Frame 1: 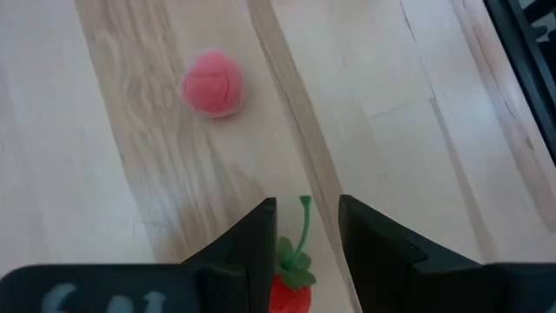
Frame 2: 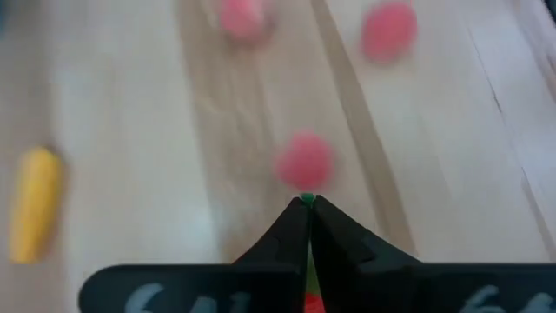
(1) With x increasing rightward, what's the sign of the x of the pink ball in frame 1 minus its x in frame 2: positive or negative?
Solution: negative
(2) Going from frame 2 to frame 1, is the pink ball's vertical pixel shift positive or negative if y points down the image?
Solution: negative
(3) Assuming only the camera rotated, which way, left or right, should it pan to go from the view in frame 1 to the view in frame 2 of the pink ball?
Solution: left
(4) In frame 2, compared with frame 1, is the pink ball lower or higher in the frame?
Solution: lower
